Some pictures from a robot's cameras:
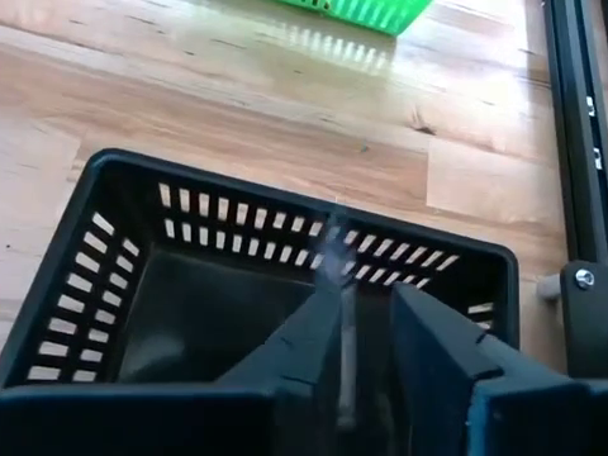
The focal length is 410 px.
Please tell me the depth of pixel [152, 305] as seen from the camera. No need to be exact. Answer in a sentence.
It's about 17 cm away.
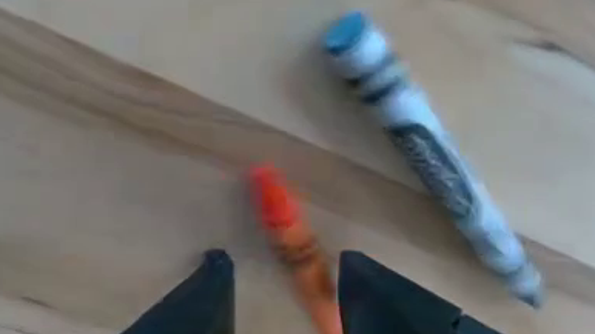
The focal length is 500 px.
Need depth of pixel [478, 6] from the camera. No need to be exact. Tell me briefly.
Roughly 8 cm from the viewpoint.
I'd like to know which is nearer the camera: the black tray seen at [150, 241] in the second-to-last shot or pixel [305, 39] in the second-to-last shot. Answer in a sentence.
That would be the black tray seen at [150, 241] in the second-to-last shot.
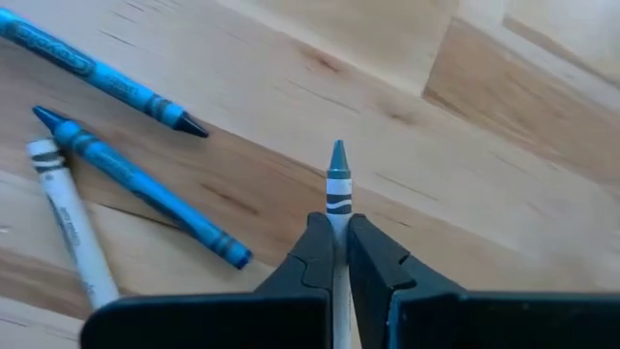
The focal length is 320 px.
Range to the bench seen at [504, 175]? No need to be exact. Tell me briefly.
14 cm from the camera.
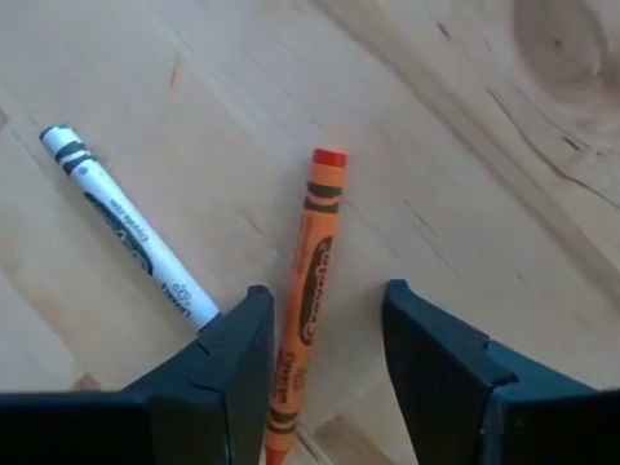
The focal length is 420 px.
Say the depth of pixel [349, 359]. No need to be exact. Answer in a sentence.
It's roughly 10 cm from the lens.
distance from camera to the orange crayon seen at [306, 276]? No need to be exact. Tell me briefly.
Approximately 10 cm.
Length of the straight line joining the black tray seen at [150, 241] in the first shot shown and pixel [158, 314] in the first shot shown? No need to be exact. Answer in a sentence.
My estimate is 3 cm.
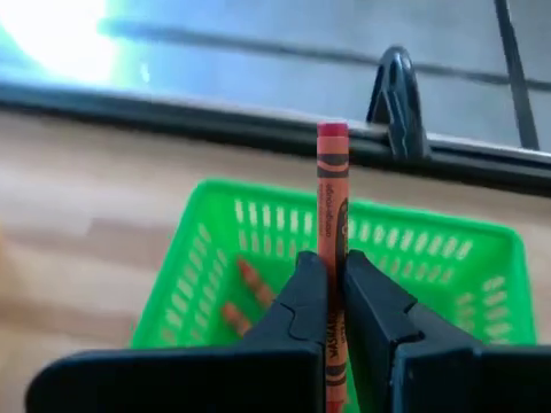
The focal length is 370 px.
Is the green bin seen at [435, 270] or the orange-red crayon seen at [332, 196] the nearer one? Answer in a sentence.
The orange-red crayon is the nearer one.
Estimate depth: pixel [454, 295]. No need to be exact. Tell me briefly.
About 19 cm.
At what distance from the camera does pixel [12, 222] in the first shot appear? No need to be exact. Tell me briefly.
Somewhere near 18 cm.
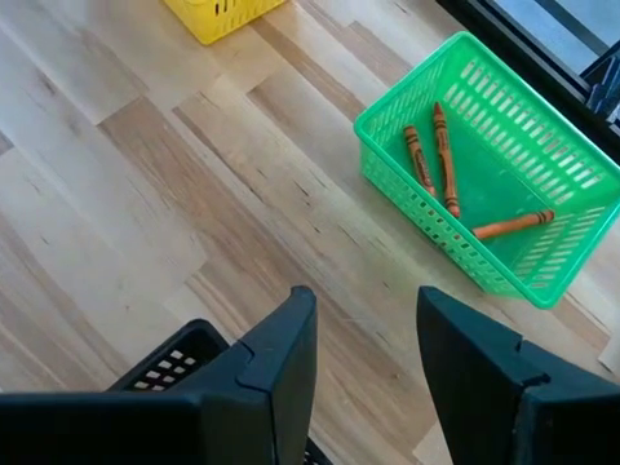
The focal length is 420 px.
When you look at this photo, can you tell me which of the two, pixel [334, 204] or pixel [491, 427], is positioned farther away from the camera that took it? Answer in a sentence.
Pixel [334, 204] lies farther out.
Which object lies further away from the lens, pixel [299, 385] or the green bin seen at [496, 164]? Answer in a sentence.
The farther one is the green bin seen at [496, 164].
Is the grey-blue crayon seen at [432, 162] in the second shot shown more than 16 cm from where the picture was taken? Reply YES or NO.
NO
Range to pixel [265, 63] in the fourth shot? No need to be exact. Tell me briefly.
Roughly 9 cm.
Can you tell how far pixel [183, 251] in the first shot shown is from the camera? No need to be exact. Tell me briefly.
Depth: 18 cm.
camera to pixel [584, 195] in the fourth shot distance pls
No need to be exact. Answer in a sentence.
It's 9 cm away.
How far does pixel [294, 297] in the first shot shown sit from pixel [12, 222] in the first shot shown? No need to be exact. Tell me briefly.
approx 12 cm
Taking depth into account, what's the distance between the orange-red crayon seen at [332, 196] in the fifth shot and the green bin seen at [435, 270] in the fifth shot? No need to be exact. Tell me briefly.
Somewhere around 12 cm.
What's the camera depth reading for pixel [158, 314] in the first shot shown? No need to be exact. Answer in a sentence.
The depth is 17 cm.
